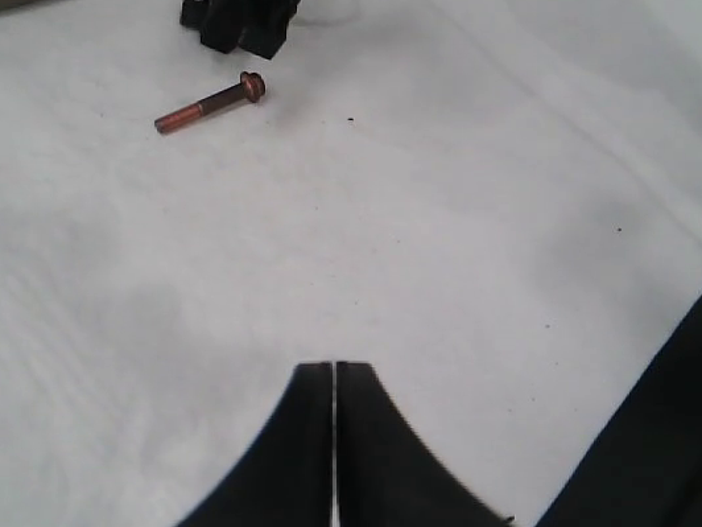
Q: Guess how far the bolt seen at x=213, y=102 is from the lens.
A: Estimated at 41.5 cm.
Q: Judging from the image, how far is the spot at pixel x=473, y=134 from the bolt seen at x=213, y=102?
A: About 18.9 cm.
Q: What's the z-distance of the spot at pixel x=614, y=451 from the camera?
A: Somewhere near 40.3 cm.
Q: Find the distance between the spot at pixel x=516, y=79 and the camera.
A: That's 51.3 cm.
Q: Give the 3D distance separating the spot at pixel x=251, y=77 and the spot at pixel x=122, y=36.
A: They're about 9.3 cm apart.
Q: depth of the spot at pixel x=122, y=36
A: Approximately 42.9 cm.
